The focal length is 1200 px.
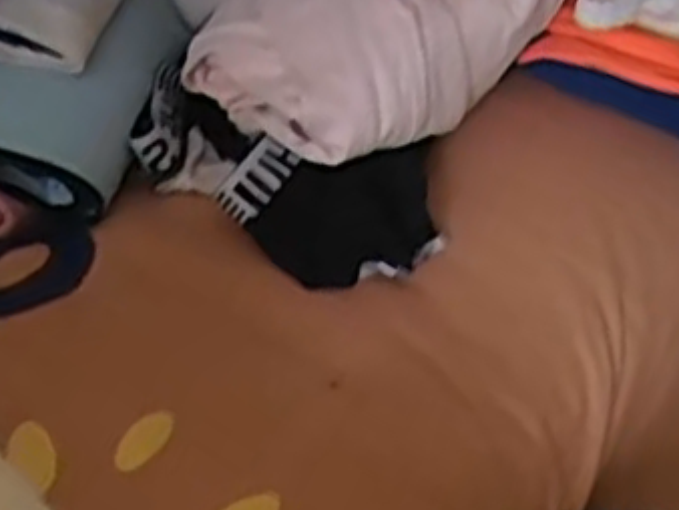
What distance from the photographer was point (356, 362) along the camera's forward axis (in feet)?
1.740

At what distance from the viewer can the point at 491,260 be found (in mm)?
577

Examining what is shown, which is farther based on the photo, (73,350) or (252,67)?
(252,67)

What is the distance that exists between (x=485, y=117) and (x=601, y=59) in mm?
79

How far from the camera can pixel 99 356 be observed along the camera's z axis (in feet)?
1.716

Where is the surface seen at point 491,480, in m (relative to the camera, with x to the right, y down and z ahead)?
(0.064, 0.095, 0.517)

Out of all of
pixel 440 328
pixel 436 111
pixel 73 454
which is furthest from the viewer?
pixel 436 111

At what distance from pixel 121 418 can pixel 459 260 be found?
0.571ft

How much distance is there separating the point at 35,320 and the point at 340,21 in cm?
20.3

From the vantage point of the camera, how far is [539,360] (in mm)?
553

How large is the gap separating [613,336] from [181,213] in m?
0.220

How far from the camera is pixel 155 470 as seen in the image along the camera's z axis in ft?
1.591

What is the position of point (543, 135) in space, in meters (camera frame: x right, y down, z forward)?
(0.112, -0.065, 0.652)

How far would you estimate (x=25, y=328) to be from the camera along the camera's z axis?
1.746ft

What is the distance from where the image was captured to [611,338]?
0.575 m

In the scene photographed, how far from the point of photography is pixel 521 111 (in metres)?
0.668

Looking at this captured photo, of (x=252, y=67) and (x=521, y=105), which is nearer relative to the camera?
(x=252, y=67)

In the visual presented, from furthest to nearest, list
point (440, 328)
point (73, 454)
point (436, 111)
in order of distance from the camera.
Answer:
point (436, 111)
point (440, 328)
point (73, 454)

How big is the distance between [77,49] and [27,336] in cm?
15.8

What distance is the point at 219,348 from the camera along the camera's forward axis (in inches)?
20.94

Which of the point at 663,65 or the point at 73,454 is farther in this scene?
the point at 663,65

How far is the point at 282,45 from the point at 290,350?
0.155m

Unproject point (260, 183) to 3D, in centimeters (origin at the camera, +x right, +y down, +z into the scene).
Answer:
(-3.8, -3.4, 57.3)
